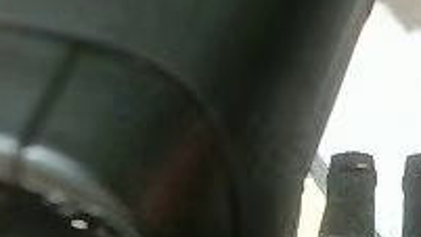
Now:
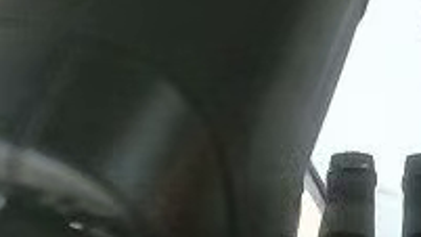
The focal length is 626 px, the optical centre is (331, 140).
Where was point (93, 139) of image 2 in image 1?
on the gripper
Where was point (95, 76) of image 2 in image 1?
on the gripper
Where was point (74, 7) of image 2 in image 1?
on the gripper
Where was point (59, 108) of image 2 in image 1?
on the gripper
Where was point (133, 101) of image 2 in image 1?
on the gripper
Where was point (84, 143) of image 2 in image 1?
on the gripper
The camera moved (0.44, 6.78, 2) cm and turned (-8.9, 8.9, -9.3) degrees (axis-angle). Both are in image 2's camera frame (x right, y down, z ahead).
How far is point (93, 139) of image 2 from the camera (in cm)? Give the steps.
In image 1: it moves with the camera, so can't triangulate
Depth ≈ 4.7 cm
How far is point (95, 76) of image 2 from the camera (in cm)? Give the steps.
In image 1: it moves with the camera, so can't triangulate
Depth ≈ 4.9 cm
